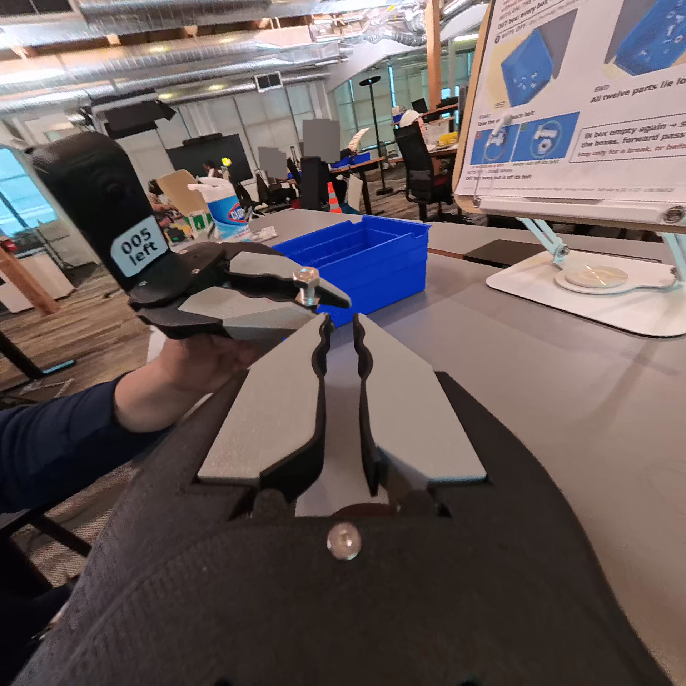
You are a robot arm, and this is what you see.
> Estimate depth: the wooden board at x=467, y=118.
Approx. 38.1 centimeters.
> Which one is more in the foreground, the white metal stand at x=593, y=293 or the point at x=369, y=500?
The point at x=369, y=500.
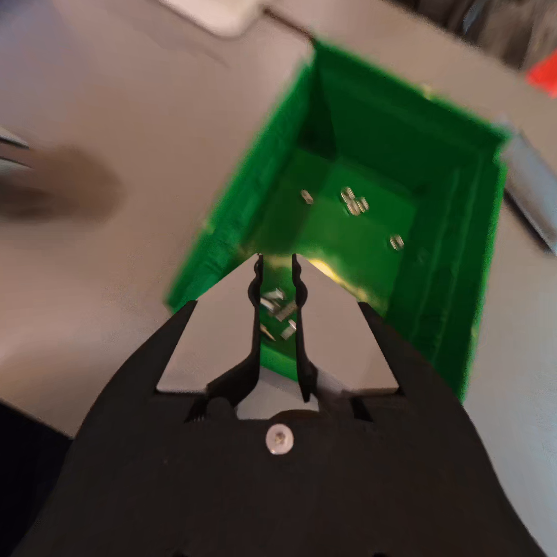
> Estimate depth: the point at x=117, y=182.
Approx. 27.1 centimeters.
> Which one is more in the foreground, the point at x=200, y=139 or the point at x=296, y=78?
The point at x=296, y=78.
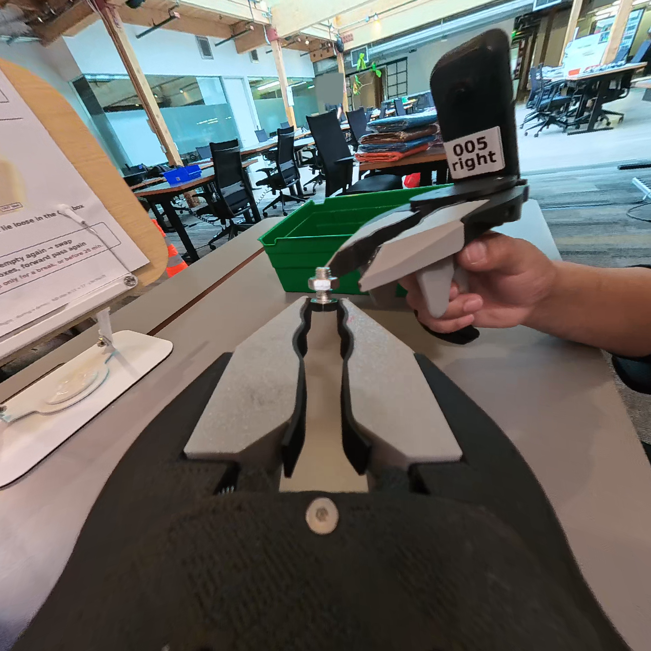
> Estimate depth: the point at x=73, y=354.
Approx. 45.6 centimeters.
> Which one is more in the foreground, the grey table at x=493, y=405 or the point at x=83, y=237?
The grey table at x=493, y=405.
